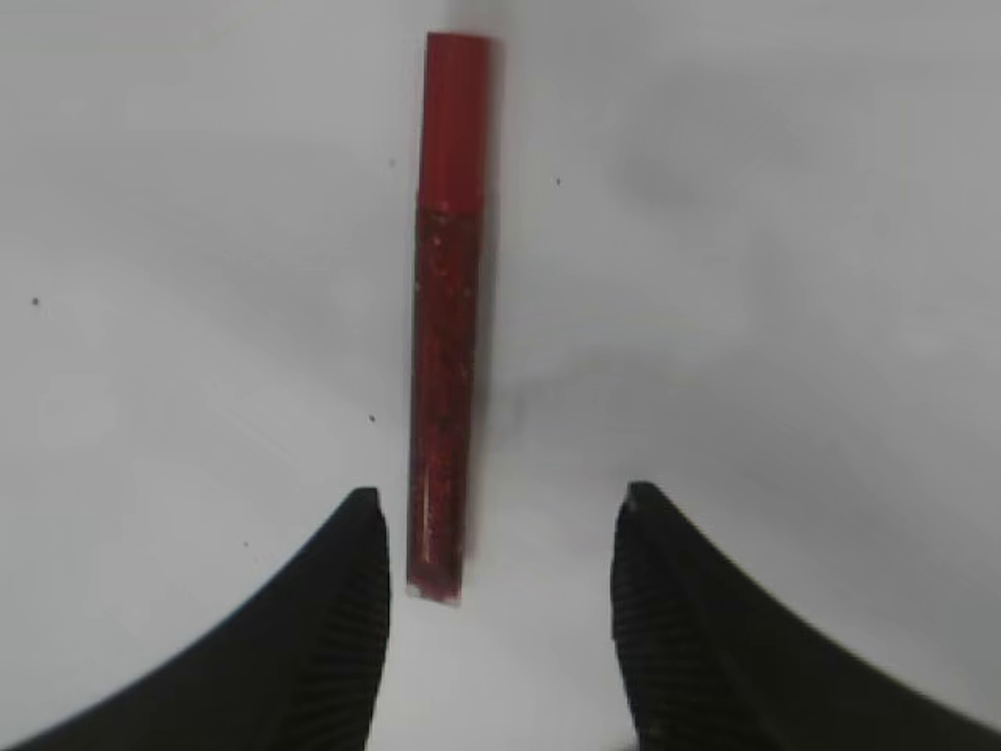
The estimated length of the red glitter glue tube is 129 mm.
